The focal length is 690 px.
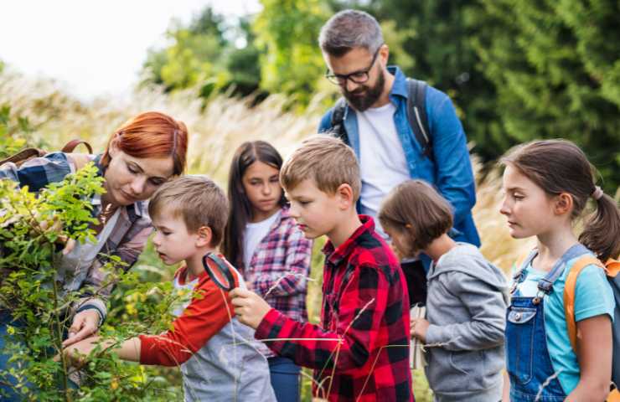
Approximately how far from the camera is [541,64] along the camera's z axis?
1306 centimetres

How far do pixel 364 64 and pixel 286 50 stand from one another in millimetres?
9388

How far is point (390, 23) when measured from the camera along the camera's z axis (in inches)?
656

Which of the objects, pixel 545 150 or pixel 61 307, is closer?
pixel 61 307

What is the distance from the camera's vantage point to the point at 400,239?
135 inches

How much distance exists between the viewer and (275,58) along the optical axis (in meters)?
13.3

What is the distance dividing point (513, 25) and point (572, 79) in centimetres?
355

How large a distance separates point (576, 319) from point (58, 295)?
1868mm

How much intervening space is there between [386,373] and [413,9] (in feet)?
59.1

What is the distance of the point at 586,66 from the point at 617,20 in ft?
2.80

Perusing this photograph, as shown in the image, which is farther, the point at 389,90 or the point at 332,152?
the point at 389,90

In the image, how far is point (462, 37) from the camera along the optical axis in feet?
60.5

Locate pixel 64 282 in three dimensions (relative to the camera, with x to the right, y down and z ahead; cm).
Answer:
(-92, 31, 257)

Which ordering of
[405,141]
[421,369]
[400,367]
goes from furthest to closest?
[421,369], [405,141], [400,367]

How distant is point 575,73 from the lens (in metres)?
12.5

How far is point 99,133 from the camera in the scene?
7328 mm

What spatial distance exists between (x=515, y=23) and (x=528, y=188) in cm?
1342

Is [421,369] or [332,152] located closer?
[332,152]

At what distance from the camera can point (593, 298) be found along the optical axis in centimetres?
248

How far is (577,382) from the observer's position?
2570mm

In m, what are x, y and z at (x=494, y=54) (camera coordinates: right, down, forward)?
(4.17, -3.32, 15.49)

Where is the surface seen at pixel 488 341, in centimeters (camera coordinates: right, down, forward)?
(83, 65, 317)

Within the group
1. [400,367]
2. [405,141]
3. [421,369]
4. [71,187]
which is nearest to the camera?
[71,187]
